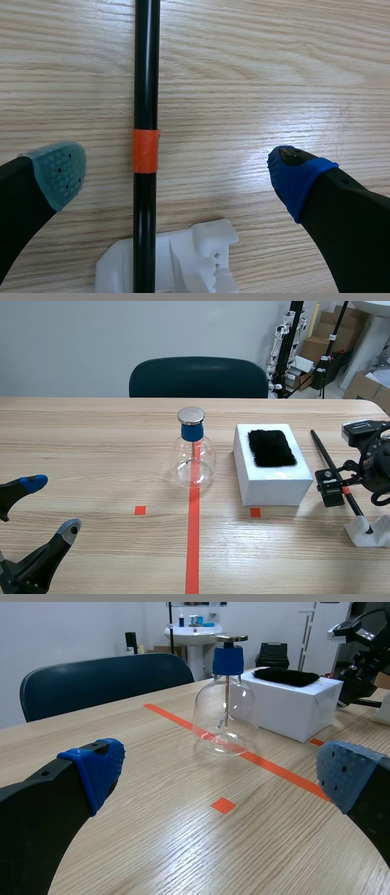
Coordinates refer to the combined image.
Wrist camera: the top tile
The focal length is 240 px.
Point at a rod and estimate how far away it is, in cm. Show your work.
Position in the image: (147, 85)
Edges: (132, 146), (158, 146)
Span in the image = 158 - 132 = 26 px
Real span ~ 1.3 cm
Depth = focal length * real span / span in the image = 240 * 1.3 / 26 = 12.0 cm
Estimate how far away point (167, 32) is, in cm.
13.9
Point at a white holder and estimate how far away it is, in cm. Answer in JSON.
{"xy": [183, 259], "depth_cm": 14.5}
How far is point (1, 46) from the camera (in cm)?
11.6
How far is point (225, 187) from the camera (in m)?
0.169
